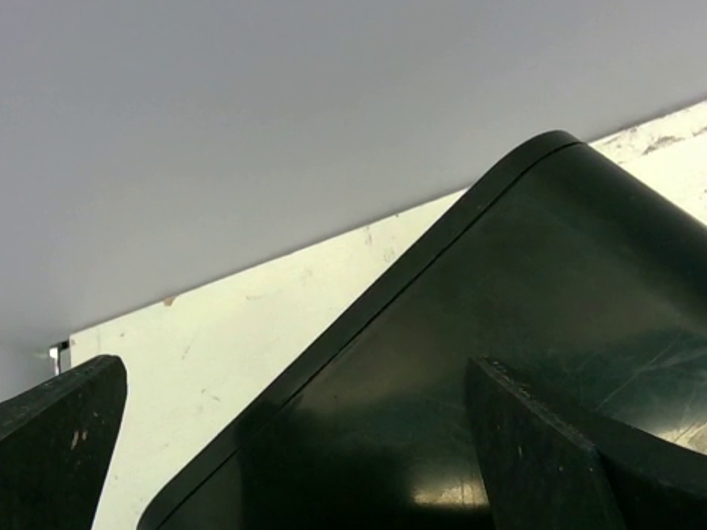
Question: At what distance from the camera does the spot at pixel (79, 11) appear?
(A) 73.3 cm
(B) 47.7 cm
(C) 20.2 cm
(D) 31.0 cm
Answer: C

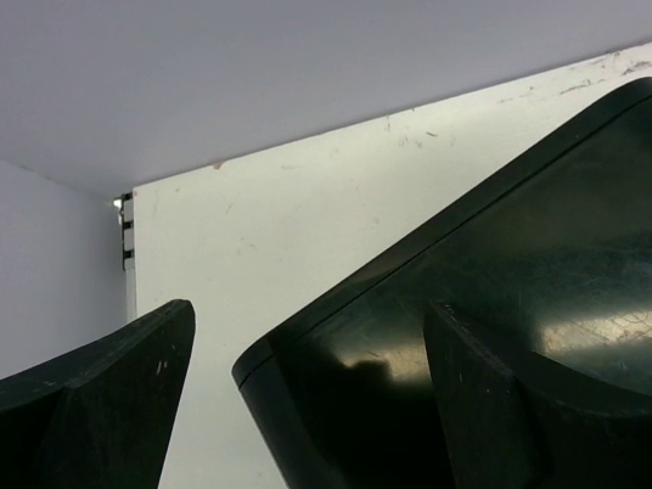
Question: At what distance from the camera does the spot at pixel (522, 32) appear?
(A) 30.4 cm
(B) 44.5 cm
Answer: A

